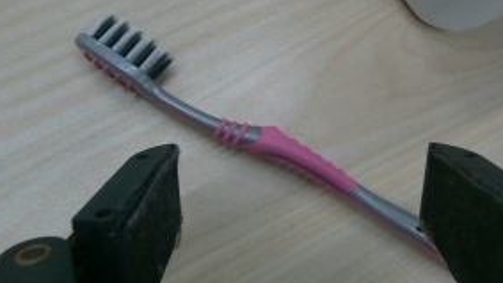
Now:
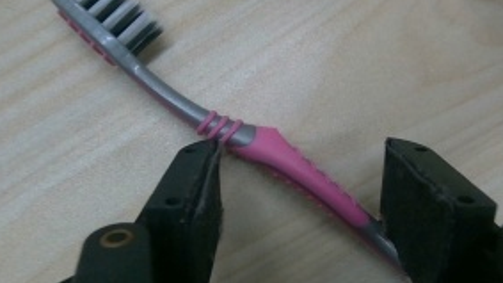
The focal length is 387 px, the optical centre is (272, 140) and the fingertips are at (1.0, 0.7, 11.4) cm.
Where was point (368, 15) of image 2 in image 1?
[350, 42]
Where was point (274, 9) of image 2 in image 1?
[279, 31]
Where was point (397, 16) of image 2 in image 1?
[371, 45]
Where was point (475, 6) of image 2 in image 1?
[429, 43]
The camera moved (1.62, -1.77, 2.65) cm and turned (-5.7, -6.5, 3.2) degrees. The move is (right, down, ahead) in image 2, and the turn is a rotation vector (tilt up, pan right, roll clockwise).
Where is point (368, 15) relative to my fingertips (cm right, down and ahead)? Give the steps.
Same point in image 1: (350, 42)
Lens distortion: small
Without the rotation = (350, 42) rotated by (5.7, 6.5, -3.2) degrees = (393, -10)
Shift in x = 393 − 368 = 25 px
Pixels from centre = 393 − 272 = 121 px
Depth = (focal length × move right − pixels from centre × move ahead) / shift = (387 × 1.62 − 121 × 2.65) / 25 = (626.94 − 320.65) / 25 = 306.29 / 25 = 12.3 cm
Right of the camera = (x − centre x) × depth / focal length = (368 − 272) × 12.3 / 387 = 3.1 cm
Down from the camera = (y − centre y) × depth / focal length = (15 − 140) × 12.3 / 387 = -4.0 cm
From the fingertips = (right, down, depth) − fingertips = (3.1, -4.0, 12.3) − (1.0, 0.7, 11.4) = (2.1, -4.7, 0.9) cm
Is that point where the fingertips would close? no
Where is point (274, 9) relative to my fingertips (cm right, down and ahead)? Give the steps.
Same point in image 1: (279, 31)
Lens distortion: small
Without the rotation = (279, 31) rotated by (5.7, 6.5, -3.2) degrees = (317, -14)
Shift in x = 317 − 274 = 43 px
Pixels from centre = 317 − 272 = 45 px
Depth = (focal length × move right − pixels from centre × move ahead) / shift = (387 × 1.62 − 45 × 2.65) / 43 = (626.94 − 119.25) / 43 = 507.69 / 43 = 11.8 cm
Right of the camera = (x − centre x) × depth / focal length = (274 − 272) × 11.8 / 387 = 0.1 cm
Down from the camera = (y − centre y) × depth / focal length = (9 − 140) × 11.8 / 387 = -4.0 cm
From the fingertips = (right, down, depth) − fingertips = (0.1, -4.0, 11.8) − (1.0, 0.7, 11.4) = (-0.9, -4.7, 0.4) cm
Is that point where the fingertips would close? no
